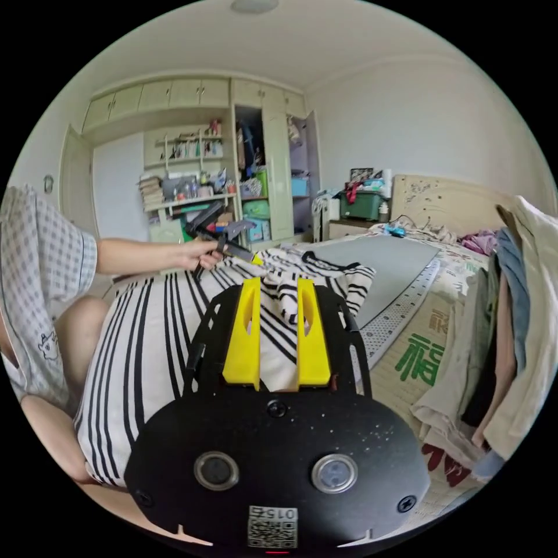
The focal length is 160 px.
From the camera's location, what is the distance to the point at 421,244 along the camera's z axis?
35.87 inches

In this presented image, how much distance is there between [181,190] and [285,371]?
9.049ft

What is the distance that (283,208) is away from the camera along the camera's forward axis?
267.9 centimetres

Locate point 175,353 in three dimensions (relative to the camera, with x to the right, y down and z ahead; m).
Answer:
(-0.171, 0.120, 0.224)

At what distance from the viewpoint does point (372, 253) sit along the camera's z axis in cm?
70.3

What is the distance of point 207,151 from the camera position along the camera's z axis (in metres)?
2.10

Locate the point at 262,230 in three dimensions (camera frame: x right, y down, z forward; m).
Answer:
(-0.277, -0.898, 2.794)

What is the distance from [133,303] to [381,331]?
632 mm

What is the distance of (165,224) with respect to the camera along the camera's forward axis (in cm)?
194.8

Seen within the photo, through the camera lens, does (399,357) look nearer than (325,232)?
Yes

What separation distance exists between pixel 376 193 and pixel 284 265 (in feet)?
6.08

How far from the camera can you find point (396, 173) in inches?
60.21

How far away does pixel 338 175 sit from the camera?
2.23m

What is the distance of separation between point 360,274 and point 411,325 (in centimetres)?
18.7

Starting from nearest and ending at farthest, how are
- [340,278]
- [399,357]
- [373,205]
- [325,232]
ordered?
[399,357]
[340,278]
[373,205]
[325,232]

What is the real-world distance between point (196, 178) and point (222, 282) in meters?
2.69

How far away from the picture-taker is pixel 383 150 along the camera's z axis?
151.6cm

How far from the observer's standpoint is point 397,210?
1.63 meters

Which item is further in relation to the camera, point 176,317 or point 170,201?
point 170,201

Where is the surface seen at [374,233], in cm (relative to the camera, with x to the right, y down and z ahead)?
(85.1, -42.0, 126.8)

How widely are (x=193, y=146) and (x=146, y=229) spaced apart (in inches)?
61.96

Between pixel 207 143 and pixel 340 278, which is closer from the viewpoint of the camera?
pixel 340 278

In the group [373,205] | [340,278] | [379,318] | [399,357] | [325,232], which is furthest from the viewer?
[325,232]
